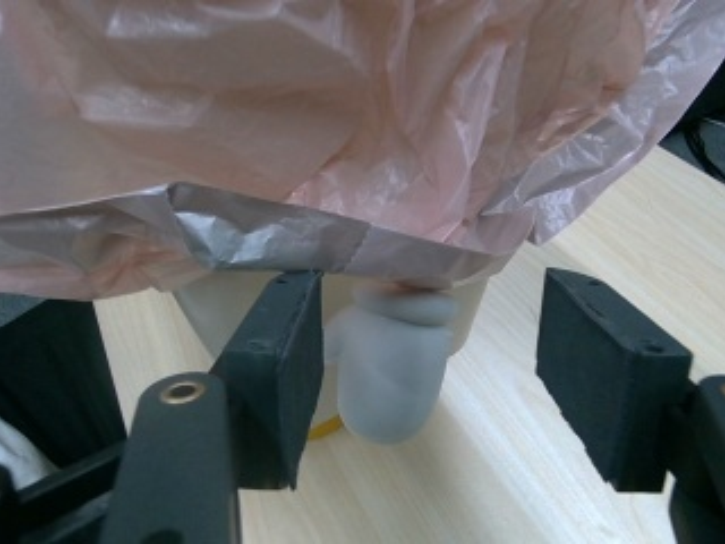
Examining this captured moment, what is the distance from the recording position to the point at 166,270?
105mm

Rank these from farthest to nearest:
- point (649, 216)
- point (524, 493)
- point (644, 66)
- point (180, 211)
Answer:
point (649, 216), point (524, 493), point (644, 66), point (180, 211)

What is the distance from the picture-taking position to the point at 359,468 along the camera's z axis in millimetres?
305

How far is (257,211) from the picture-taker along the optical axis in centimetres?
9.8

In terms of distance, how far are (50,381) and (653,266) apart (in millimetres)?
529

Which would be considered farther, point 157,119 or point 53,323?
point 53,323

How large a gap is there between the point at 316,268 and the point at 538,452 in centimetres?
26.4

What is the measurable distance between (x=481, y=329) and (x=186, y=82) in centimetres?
30.9

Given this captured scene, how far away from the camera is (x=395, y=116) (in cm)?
11.0

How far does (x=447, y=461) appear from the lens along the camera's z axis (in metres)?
0.307

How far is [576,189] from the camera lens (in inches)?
5.15

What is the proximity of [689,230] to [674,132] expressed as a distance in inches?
63.06

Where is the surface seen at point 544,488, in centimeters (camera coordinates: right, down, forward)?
(11.1, 13.2, 29.4)

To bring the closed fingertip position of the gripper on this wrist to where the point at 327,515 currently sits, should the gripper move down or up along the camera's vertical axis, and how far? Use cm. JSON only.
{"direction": "down", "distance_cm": 13.5}

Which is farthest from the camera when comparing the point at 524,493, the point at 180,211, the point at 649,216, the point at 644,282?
the point at 649,216

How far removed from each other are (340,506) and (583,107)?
251mm

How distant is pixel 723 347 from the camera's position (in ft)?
1.184

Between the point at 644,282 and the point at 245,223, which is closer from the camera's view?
the point at 245,223

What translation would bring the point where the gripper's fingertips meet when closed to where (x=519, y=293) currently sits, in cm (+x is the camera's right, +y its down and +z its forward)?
(11.5, 1.1, 28.9)

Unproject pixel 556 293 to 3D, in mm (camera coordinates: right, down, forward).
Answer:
(37, 4, 93)

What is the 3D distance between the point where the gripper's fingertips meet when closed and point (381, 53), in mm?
59

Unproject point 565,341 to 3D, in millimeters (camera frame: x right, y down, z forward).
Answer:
(38, 13, 90)

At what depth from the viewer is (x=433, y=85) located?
0.106 m

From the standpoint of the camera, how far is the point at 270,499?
29.3 centimetres

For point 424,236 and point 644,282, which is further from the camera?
point 644,282

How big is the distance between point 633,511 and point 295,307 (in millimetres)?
296

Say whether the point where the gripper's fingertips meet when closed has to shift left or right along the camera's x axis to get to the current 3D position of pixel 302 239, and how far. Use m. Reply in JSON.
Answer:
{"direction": "left", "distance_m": 0.027}
